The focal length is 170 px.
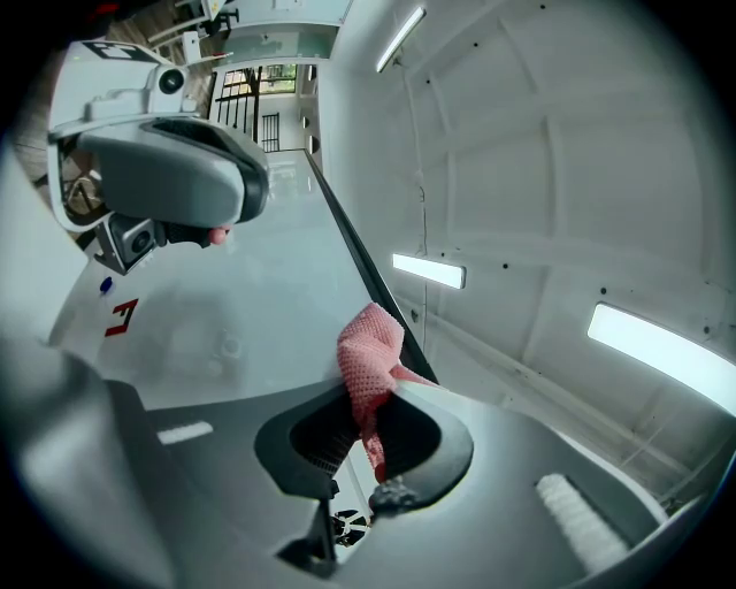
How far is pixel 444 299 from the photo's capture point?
2741 mm

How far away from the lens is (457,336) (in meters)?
2.30

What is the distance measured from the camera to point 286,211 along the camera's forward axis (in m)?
0.26

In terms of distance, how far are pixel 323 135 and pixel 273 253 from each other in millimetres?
3963

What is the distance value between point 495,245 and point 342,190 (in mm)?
3007

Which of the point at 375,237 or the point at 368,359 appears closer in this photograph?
the point at 368,359

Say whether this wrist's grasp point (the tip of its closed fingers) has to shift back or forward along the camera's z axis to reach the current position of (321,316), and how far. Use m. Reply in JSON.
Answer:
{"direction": "forward", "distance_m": 0.038}

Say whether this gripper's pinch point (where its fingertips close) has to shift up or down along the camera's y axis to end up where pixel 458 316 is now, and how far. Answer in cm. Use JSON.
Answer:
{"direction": "down", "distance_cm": 34.7}

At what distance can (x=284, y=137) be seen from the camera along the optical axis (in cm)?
413.8

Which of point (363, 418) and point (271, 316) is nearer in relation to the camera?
point (363, 418)

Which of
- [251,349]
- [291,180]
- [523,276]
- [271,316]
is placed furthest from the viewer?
[523,276]

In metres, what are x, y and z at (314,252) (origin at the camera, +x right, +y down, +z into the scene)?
(-0.065, -0.046, 0.198)

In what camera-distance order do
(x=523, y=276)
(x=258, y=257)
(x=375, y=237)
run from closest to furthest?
(x=258, y=257)
(x=523, y=276)
(x=375, y=237)

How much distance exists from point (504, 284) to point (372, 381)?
7.518ft

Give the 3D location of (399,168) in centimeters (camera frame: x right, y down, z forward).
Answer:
(61.1, -246.3, 305.4)

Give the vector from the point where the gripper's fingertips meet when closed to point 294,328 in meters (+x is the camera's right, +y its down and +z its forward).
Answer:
(-0.053, -0.023, 0.027)

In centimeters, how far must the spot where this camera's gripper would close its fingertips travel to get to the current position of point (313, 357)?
3.7

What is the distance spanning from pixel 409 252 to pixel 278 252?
11.102ft

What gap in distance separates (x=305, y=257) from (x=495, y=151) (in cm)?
255.3

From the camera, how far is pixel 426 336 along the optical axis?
117.95 inches

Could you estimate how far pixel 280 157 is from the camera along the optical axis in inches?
24.17

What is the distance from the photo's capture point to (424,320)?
296.6 centimetres

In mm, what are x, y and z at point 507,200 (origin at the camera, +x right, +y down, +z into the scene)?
(1544, -1009, 1511)

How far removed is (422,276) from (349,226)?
5.702ft

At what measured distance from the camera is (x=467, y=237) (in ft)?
7.01

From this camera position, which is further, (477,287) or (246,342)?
(477,287)

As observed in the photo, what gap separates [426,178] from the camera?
8.588 feet
